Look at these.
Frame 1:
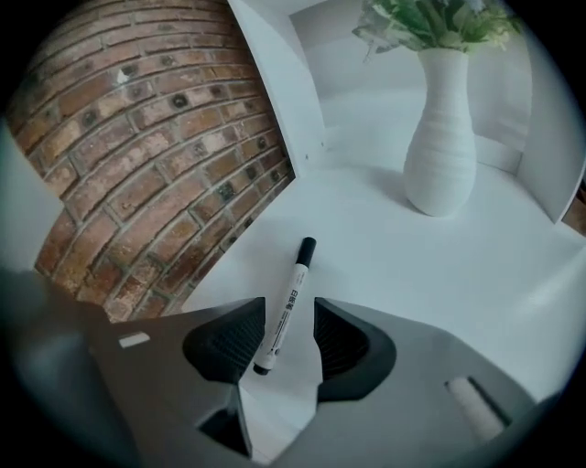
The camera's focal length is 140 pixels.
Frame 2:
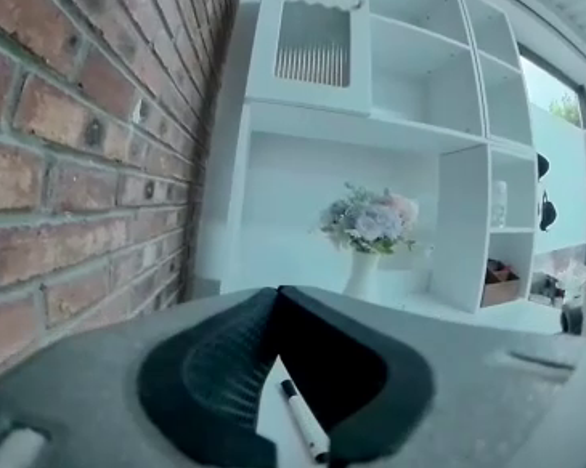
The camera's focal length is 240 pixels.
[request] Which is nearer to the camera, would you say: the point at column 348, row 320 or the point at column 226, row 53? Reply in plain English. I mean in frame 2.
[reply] Between the point at column 348, row 320 and the point at column 226, row 53, the one closer to the camera is the point at column 348, row 320.
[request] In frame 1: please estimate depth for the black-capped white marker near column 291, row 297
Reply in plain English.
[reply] The camera sees the black-capped white marker near column 291, row 297 at a depth of 121 millimeters.
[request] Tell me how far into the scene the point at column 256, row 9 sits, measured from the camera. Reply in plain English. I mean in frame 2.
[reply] Looking through the camera, the point at column 256, row 9 is about 681 millimeters away.
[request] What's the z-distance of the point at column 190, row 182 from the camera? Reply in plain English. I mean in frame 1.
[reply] The camera is separated from the point at column 190, row 182 by 244 millimeters.
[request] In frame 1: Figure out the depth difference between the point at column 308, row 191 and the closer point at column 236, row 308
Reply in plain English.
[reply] Depth-wise, the point at column 308, row 191 exceeds the point at column 236, row 308 by 198 millimeters.
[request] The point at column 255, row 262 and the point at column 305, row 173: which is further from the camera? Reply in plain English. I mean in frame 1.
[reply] Checking the point at column 255, row 262 against the point at column 305, row 173, the farther from the camera turns out to be the point at column 305, row 173.
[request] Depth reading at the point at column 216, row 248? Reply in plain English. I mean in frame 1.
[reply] From where the picture was taken, the point at column 216, row 248 is about 326 millimeters away.
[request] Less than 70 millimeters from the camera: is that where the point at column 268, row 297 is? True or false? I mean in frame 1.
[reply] false
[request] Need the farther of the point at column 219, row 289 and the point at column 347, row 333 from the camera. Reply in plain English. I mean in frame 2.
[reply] Measured from the camera, the farther of the point at column 219, row 289 and the point at column 347, row 333 is the point at column 219, row 289.
